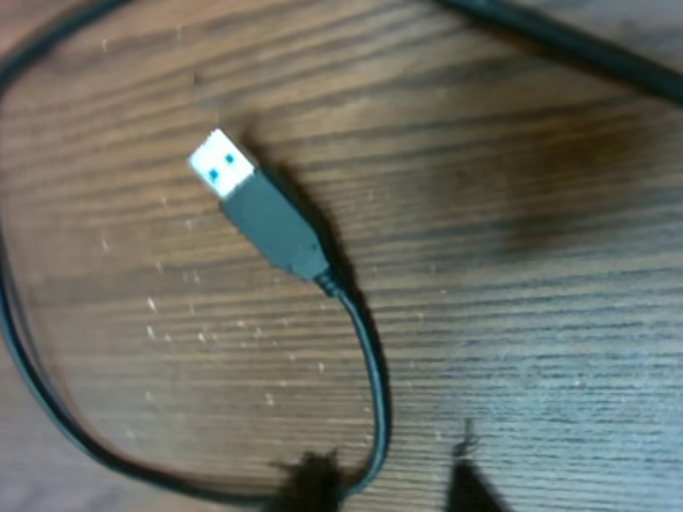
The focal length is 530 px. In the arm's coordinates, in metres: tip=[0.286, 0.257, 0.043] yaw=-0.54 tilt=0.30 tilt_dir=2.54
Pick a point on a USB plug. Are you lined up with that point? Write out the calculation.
USB plug: pixel (281, 225)
Where the gripper would land: (454, 352)
Error right in the image ≈ -0.042 m
Error up in the image ≈ 0.033 m
Image right, in the arm's axes = (cos(yaw), sin(yaw)) = (cos(-0.54), sin(-0.54)) = (0.858, -0.514)
Image up, in the arm's axes = (-sin(yaw), cos(yaw)) = (0.514, 0.858)
Move = error right * image right + error up * image up = -0.042 * (0.858, -0.514) + 0.033 * (0.514, 0.858) = (-0.019, 0.050) m
New position = tip + move = (0.286, 0.257) + (-0.019, 0.050) = (0.267, 0.307) m
Length of the move = sqrt((-0.019)^2 + 0.050^2) = 0.053 m
Lined up (within 0.02 m)? 0.053 >= 0.02, so no
